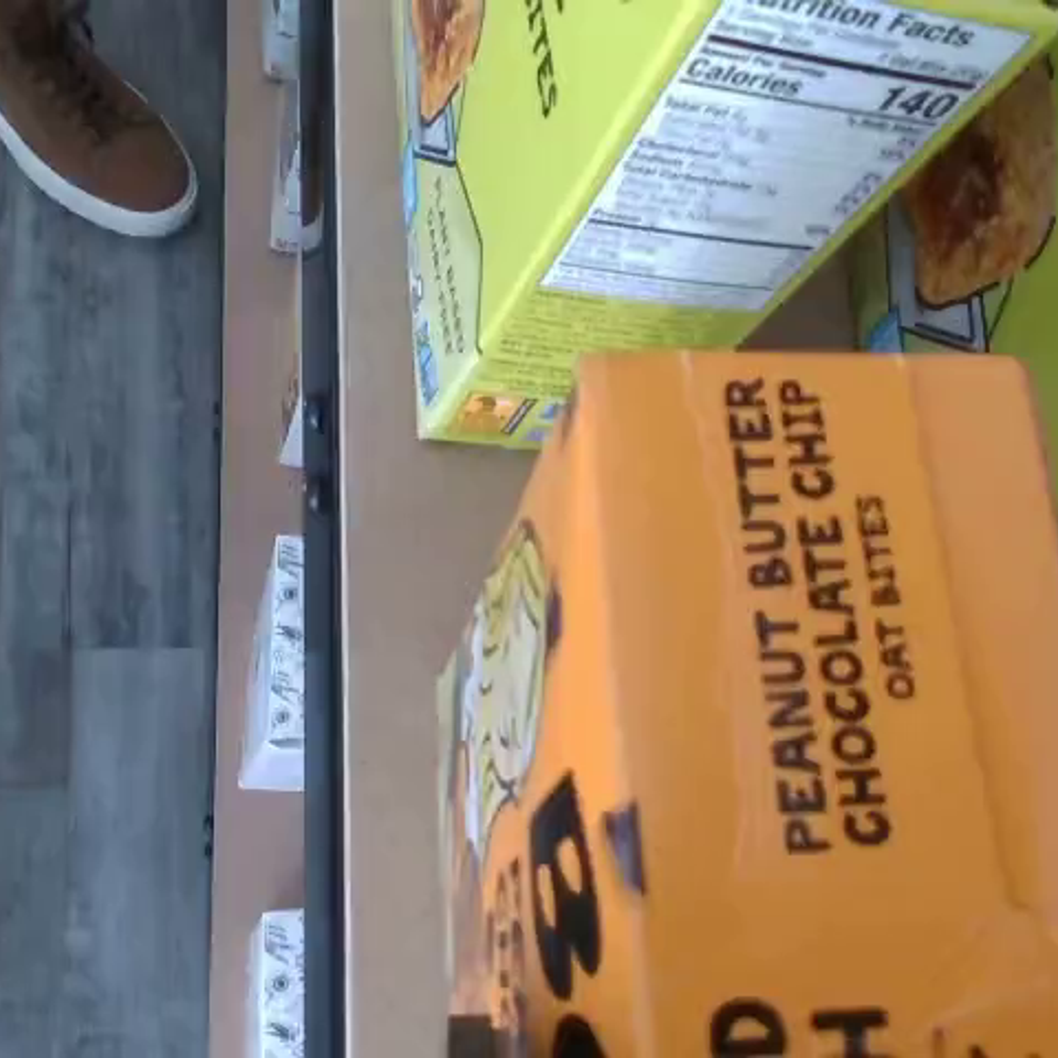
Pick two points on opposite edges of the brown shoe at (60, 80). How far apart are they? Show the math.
Real size ≈ 10.2 cm
Opposite edges: (5, 142), (92, 45)
Size in the image = √((92 - 5)² + (142 - 45)²) = 130 px
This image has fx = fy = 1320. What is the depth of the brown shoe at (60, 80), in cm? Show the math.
Depth = focal length × real size / size in the image = 1320 × 10.2 / 130 = 103.6 cm
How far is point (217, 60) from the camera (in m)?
1.164
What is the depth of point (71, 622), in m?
0.976
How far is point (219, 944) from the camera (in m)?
0.856
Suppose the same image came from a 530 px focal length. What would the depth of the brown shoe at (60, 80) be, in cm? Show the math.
Depth = focal length × real size / size in the image = 530 × 10.2 / 130 = 41.6 cm
